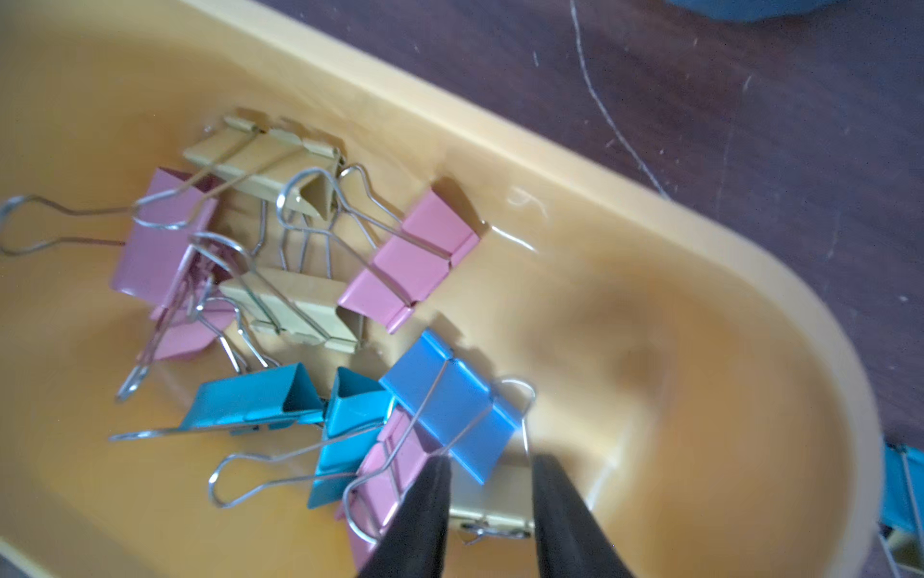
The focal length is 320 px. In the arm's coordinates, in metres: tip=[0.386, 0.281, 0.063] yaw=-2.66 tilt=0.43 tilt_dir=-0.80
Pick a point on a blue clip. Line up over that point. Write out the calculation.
Blue clip: at (450, 406)
Spot straight below the gripper: (490, 426)
Error right in the picture: about -0.015 m
Error up in the picture: about 0.008 m
Picture right, in the arm's axes = (cos(yaw), sin(yaw)) = (cos(-2.66), sin(-2.66)) = (-0.886, -0.463)
Picture up, in the arm's axes = (-sin(yaw), cos(yaw)) = (0.463, -0.886)
Move = error right * picture right + error up * picture up = -0.015 * (-0.886, -0.463) + 0.008 * (0.463, -0.886) = (0.017, 0.000) m
New position = tip + move = (0.386, 0.281) + (0.017, 0.000) = (0.403, 0.281) m
Distance to move = sqrt(0.017^2 + 0.000^2) = 0.017 m
Already lined up (within 0.02 m)? 0.017 < 0.02, so yes
